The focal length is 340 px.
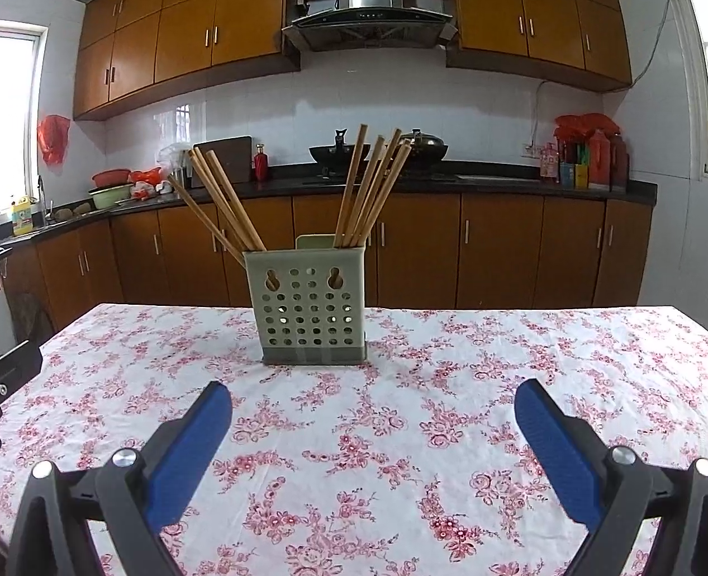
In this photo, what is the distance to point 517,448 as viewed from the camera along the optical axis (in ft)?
0.814

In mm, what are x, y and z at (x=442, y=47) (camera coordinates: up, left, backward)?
(1432, -502, -1628)

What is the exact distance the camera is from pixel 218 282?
1632 millimetres

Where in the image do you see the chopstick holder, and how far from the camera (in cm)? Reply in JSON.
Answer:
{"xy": [307, 307], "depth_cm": 37.1}

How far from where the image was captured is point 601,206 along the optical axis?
133.7 cm

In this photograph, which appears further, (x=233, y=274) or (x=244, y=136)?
(x=244, y=136)

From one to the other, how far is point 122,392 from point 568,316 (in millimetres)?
654

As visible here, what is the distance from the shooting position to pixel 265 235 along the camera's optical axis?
153.4 centimetres

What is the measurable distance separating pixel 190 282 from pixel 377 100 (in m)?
1.442

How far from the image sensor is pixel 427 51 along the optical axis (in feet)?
5.416

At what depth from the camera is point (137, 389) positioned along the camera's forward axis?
0.338 metres

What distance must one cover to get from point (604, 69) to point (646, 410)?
1999 millimetres

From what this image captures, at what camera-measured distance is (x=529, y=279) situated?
59.32 inches

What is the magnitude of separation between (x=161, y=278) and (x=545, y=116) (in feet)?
8.024

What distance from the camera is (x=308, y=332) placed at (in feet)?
1.257

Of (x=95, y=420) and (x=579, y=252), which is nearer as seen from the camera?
(x=95, y=420)

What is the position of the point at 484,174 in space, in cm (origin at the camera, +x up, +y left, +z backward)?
(68.0, -77.4, -186.8)

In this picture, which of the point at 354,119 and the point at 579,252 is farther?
the point at 354,119
